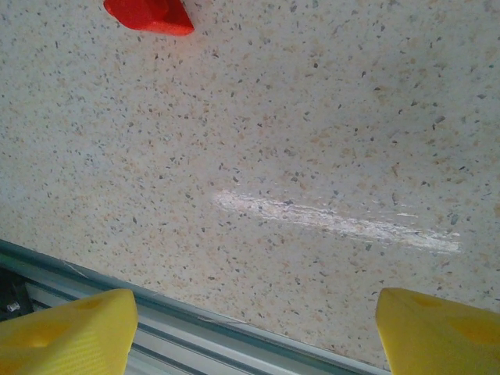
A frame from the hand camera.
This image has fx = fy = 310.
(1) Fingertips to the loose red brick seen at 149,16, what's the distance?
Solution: The gap is 13.0 centimetres.
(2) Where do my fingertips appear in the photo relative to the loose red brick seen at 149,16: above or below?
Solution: The fingertips appear below the loose red brick seen at 149,16 in the photo.
